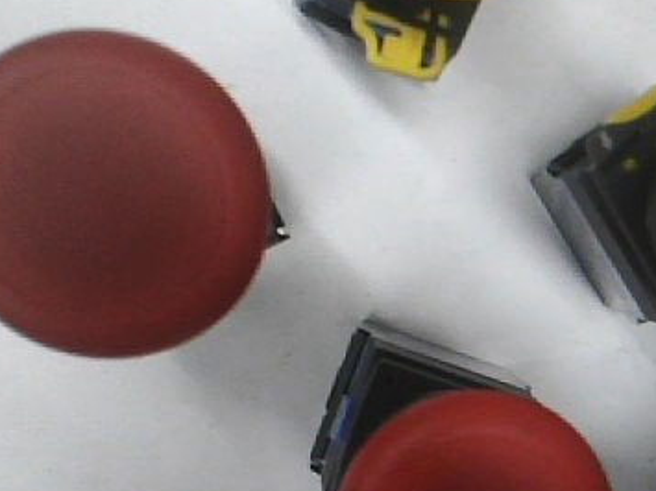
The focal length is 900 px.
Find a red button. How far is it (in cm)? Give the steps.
Pixel: (104, 198)
Edge pixels: (100, 32), (100, 355)
Size in the image = 355 - 32 = 323 px
Actual size ~ 3.7 cm
Distance from the camera = focal length * actual size / size in the image = 900 * 3.7 / 323 = 10.3 cm
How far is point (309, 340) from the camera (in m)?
0.188
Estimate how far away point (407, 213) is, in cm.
18.6
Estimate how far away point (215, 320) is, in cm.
11.2
